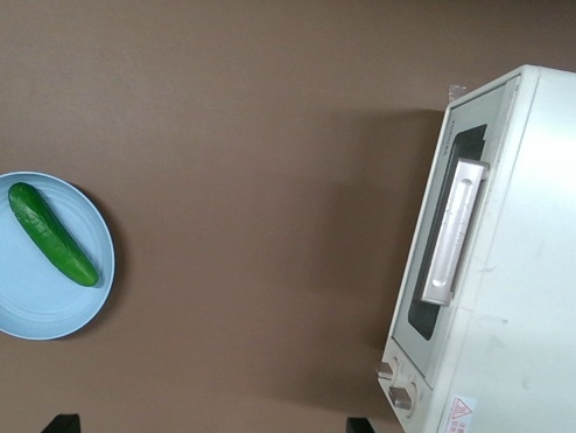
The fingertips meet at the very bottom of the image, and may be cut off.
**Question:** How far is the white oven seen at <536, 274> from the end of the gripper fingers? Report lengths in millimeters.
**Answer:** 352

